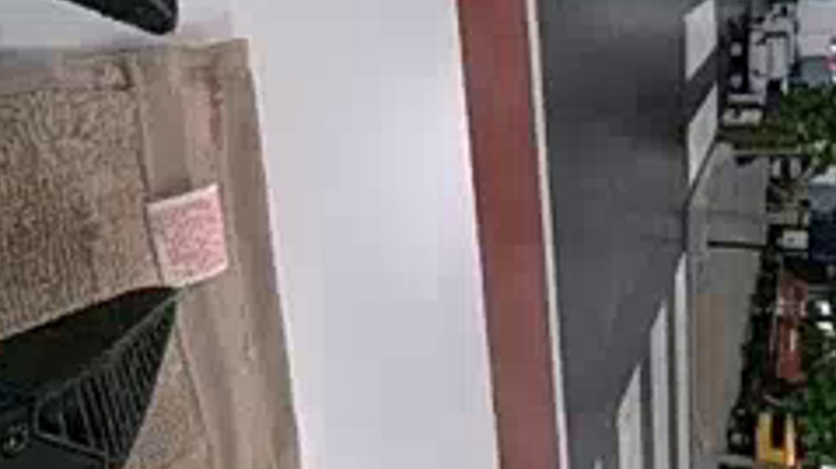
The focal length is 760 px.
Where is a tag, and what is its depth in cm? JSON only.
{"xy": [187, 232], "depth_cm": 22.2}
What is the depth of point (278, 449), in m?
0.265
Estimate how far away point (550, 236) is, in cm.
317.8
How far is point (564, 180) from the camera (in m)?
3.337
